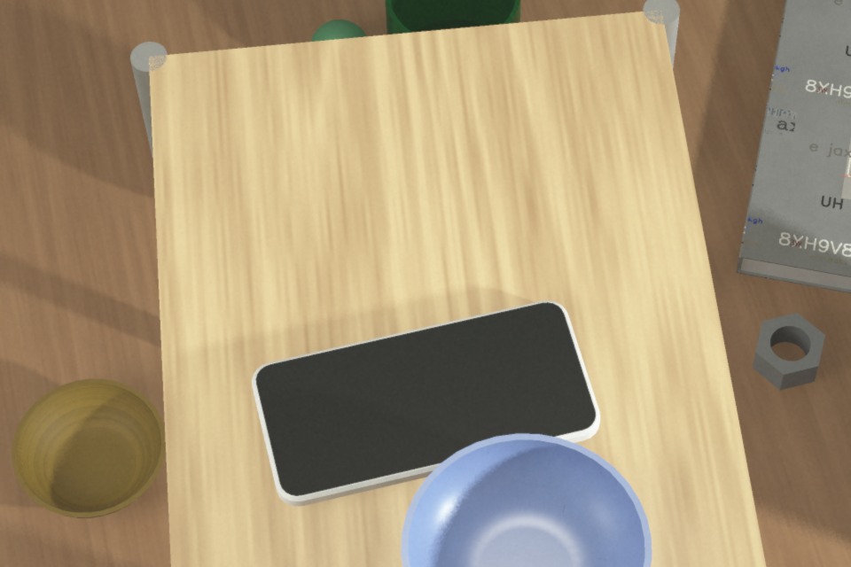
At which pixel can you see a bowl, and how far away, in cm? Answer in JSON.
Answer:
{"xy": [89, 448], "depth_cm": 137.3}

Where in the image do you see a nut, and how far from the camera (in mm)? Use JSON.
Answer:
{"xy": [797, 336], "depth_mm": 1394}

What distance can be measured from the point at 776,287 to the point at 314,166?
16.64 inches

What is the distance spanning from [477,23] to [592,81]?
1.341ft

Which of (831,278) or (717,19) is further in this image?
(717,19)

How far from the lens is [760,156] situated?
57.12 inches

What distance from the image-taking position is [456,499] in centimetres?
100.0

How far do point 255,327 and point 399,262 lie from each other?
0.246 ft

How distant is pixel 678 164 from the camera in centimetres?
110.3

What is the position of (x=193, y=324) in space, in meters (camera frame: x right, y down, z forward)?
(-0.108, 0.019, 1.064)

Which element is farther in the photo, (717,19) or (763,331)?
(717,19)

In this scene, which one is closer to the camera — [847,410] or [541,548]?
[541,548]

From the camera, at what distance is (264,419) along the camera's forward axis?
1.029 meters

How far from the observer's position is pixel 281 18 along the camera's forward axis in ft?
5.052

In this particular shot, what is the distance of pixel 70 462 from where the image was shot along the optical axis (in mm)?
1369

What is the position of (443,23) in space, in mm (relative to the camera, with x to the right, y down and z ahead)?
(12, -174, 1529)

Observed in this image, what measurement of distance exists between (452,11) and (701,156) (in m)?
0.195

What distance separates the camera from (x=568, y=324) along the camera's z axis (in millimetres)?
1050

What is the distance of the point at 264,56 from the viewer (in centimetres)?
114.2
